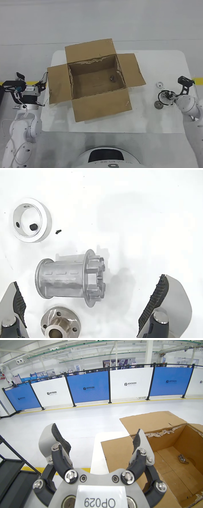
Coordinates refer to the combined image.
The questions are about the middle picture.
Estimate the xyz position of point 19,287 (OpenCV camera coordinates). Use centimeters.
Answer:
(-11.6, 4.5, 17.7)

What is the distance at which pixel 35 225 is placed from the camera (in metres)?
0.166

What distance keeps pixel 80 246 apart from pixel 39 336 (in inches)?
5.72

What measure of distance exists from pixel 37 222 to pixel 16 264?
0.210ft

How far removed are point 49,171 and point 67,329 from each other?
19.0 cm

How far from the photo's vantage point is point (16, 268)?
0.176 m

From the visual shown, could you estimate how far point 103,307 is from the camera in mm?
172

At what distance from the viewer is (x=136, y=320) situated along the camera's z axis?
0.171 metres

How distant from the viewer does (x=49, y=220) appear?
165 mm

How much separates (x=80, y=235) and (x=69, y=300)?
86mm

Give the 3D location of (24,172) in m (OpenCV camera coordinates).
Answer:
(-0.094, -0.099, 0.166)

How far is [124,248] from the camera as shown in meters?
0.167

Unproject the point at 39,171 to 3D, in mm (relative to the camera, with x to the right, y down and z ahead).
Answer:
(-74, -97, 165)

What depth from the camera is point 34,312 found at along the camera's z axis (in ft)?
0.585

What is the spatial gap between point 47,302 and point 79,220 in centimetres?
11.6

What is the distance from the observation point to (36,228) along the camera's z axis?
16.6 cm

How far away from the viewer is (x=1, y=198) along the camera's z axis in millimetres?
170

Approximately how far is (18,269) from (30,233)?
5.3 cm
